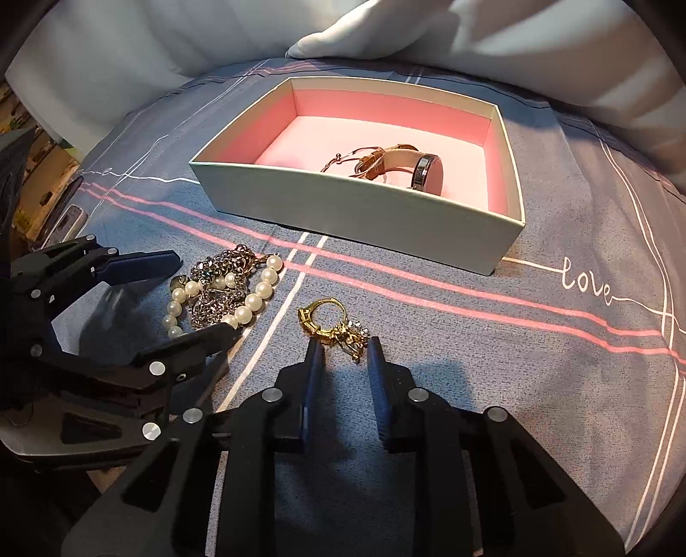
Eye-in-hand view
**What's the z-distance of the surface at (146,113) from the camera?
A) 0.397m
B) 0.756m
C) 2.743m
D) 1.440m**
A)

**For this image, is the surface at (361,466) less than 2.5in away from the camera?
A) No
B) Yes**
A)

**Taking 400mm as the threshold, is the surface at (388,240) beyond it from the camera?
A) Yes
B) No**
B)

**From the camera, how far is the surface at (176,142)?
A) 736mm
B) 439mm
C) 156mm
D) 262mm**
D)

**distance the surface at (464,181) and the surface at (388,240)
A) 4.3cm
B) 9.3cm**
B)

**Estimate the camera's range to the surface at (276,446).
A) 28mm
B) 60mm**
B)

